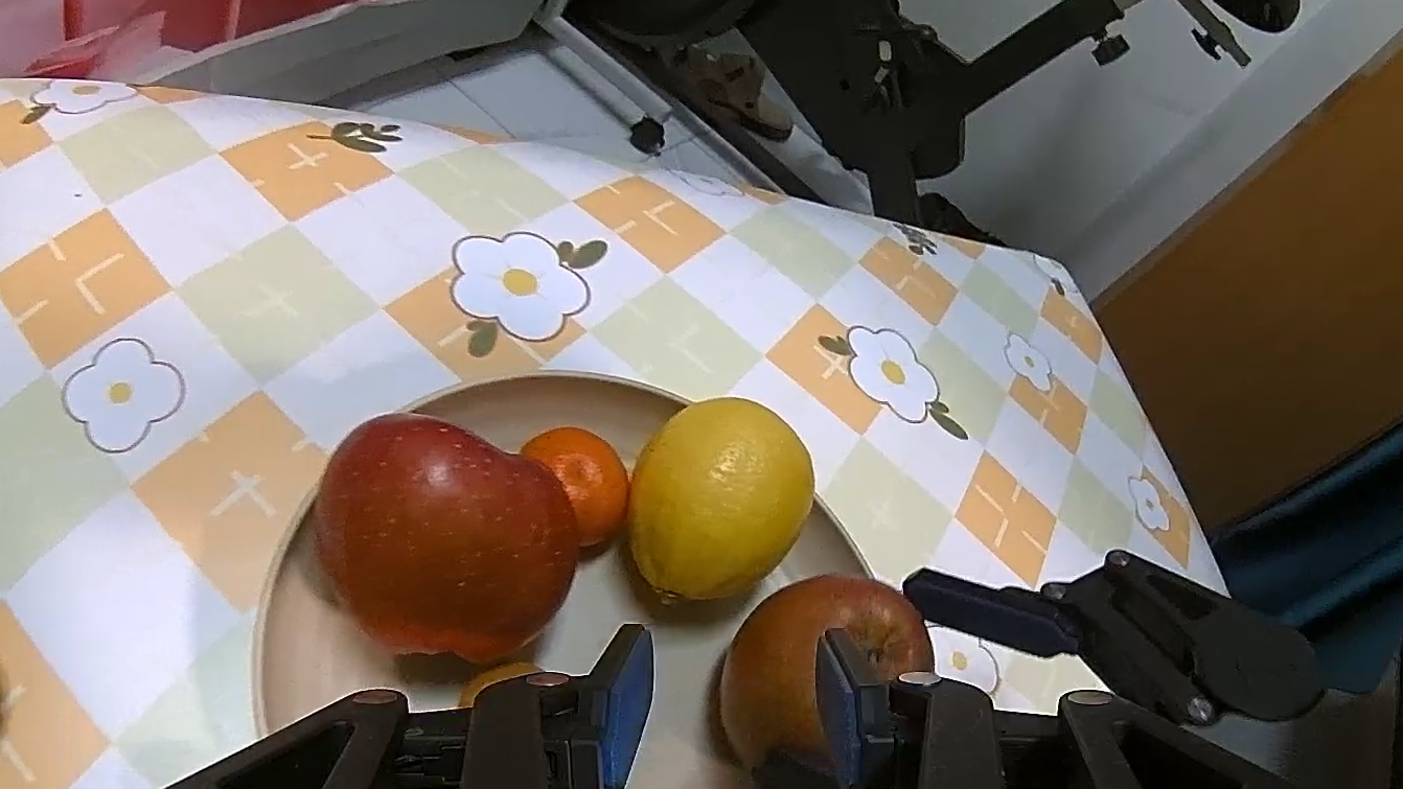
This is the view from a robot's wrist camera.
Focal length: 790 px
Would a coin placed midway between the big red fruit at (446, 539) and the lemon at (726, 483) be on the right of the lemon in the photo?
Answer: no
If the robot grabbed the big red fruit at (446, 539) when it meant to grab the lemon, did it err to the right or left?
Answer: left
